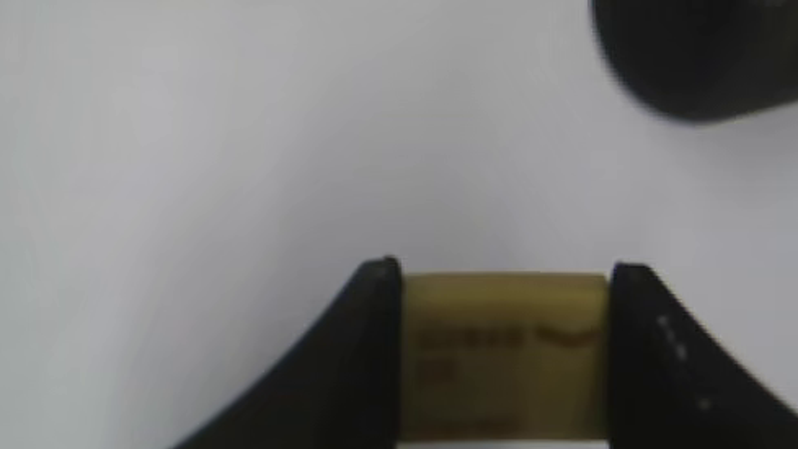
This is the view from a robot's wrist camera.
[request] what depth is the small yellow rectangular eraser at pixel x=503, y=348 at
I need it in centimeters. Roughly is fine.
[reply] 10 centimeters
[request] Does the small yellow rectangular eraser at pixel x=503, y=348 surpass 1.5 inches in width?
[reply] no
